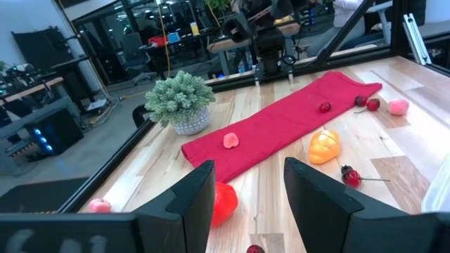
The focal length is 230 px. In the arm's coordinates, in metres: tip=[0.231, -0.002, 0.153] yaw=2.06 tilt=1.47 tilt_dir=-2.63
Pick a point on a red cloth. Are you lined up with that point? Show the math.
Red cloth: pixel (281, 126)
Spot straight below the gripper: below the picture
Offset right in the picture ~ 0.066 m
Offset up in the picture ~ 0.331 m
Picture right, in the arm's axes = (cos(yaw), sin(yaw)) = (cos(2.06), sin(2.06)) = (-0.470, 0.883)
Picture up, in the arm's axes = (-sin(yaw), cos(yaw)) = (-0.883, -0.470)
Move = offset right * picture right + offset up * picture up = 0.066 * (-0.470, 0.883) + 0.331 * (-0.883, -0.470) = (-0.323, -0.097) m
Goal = tip + move = (0.231, -0.002) + (-0.323, -0.097) = (-0.092, -0.099) m
Length of the move = sqrt((-0.323)**2 + (-0.097)**2) = 0.337 m
Lined up (within 0.02 m)? 0.337 >= 0.02, so no
